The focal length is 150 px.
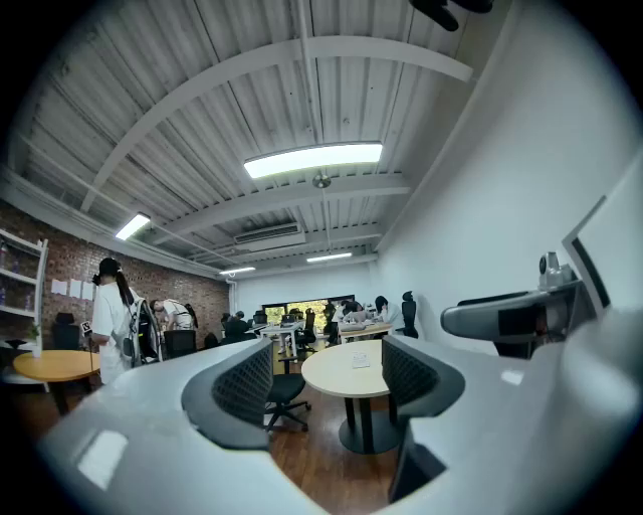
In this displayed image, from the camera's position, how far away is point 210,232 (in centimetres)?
285.2

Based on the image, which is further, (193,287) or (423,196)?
(193,287)

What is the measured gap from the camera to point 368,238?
4.43 metres

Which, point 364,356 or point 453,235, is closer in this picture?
point 364,356

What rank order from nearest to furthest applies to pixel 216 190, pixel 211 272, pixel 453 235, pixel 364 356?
1. pixel 364 356
2. pixel 453 235
3. pixel 216 190
4. pixel 211 272

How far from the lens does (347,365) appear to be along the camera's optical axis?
38.73 inches

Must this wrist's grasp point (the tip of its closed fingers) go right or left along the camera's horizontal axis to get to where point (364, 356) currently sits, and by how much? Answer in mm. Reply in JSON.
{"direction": "right", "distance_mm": 239}

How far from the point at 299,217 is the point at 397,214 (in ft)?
6.07

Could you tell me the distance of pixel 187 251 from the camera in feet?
10.89

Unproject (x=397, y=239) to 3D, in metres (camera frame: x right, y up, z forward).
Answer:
(1.451, 0.521, 2.979)

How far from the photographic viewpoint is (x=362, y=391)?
632mm

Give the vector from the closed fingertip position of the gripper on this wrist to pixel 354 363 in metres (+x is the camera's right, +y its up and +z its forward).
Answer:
(0.170, -0.603, 0.797)

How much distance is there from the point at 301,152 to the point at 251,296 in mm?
4942

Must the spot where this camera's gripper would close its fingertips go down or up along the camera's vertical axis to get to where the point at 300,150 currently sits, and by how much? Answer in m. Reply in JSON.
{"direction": "up", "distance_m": 0.921}

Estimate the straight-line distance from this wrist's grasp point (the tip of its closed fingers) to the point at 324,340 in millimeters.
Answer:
4912

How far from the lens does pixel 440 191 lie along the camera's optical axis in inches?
58.88

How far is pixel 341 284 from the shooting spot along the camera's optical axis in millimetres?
4806

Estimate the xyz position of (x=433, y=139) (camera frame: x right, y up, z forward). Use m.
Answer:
(1.159, 1.375, 1.180)

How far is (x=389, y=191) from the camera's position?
1.97 m

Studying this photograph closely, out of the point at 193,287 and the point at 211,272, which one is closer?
the point at 193,287

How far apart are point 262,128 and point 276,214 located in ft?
5.41

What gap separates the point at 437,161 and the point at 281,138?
1743mm

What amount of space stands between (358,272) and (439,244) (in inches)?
126.11

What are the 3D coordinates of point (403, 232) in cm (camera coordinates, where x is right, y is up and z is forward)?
(143.0, 60.6, 266.5)

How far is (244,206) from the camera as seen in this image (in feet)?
6.60

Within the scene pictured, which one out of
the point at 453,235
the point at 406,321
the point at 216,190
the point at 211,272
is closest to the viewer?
the point at 453,235

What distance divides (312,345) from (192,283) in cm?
394.9
